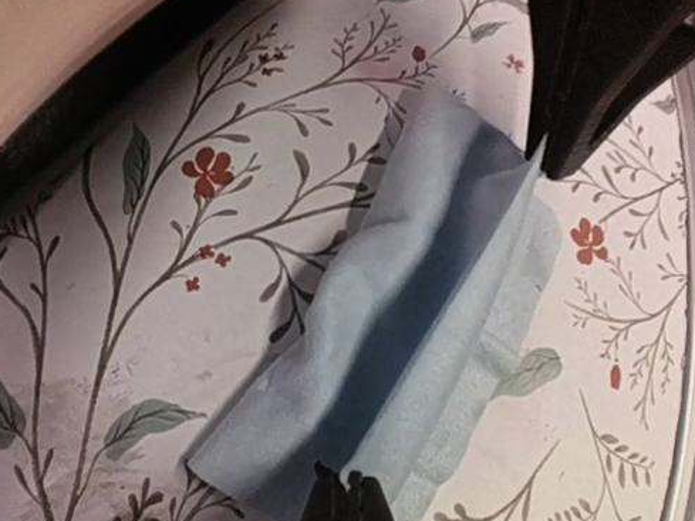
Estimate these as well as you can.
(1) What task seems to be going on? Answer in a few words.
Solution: Folding or picking up a cloth
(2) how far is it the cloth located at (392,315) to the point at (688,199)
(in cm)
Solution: 16.5 cm
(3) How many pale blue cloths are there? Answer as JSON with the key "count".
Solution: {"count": 1}
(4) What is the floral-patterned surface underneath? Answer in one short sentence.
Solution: The floral-patterned surface is under the light blue cloth.
